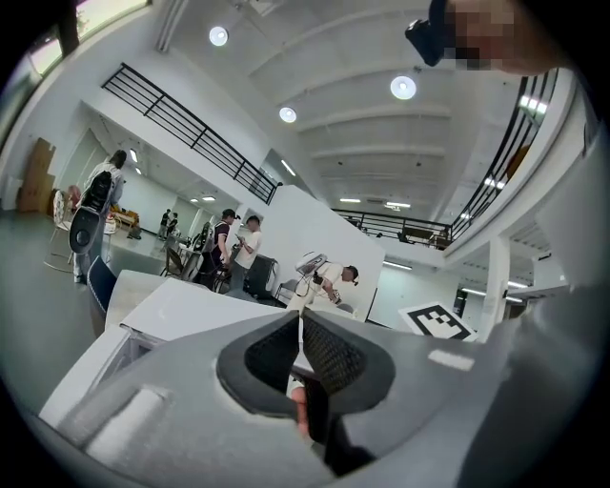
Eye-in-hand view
Find out if pixel (348,242) is farther than 2 m from the camera
Yes.

i need the depth for pixel (238,165)
Measure in metres.
3.81

farther from camera: pixel (237,173) than pixel (333,142)?
No.

I'd like the distance from the camera to pixel (282,294). Measure in metres.
3.23

How far away does pixel (352,159) sit from the point where this was shot? Measure in metres.
4.91

distance pixel (271,190) and pixel (282,294)
Measure in metres.
3.61

